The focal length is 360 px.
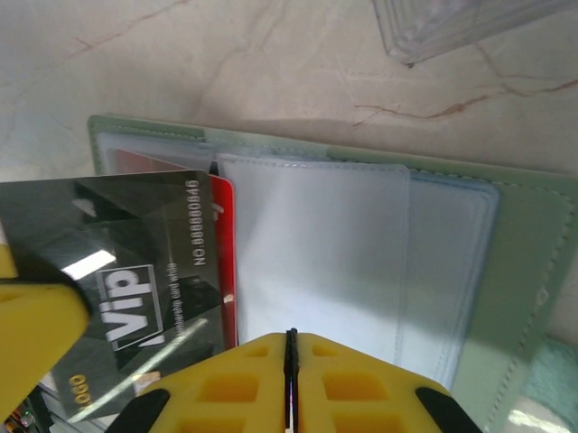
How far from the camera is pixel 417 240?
0.315 ft

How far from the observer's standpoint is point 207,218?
108 millimetres

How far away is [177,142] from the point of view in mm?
122

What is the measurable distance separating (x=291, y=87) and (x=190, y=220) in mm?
48

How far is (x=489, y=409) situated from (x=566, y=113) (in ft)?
0.28

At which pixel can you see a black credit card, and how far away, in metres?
(117, 289), 0.106 metres

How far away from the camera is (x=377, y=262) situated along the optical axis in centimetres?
10.4

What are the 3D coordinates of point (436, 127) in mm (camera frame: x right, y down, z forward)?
(36, -21, 84)

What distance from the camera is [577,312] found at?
8.4 cm

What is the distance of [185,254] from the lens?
0.359 feet

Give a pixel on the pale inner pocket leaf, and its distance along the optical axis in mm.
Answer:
[315,253], 113 mm

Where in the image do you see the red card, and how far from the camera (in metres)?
(224, 262), 0.119 metres

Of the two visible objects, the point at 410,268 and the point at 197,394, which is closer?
the point at 197,394

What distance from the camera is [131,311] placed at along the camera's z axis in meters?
0.11

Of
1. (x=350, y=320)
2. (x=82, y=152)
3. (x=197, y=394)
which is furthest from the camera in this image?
(x=82, y=152)

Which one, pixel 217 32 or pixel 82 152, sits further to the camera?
pixel 82 152

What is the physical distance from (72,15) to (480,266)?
0.514ft

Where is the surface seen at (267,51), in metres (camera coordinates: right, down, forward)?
(-0.005, -0.045, 0.097)

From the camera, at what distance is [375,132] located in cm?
9.1

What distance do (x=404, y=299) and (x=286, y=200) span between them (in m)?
0.05
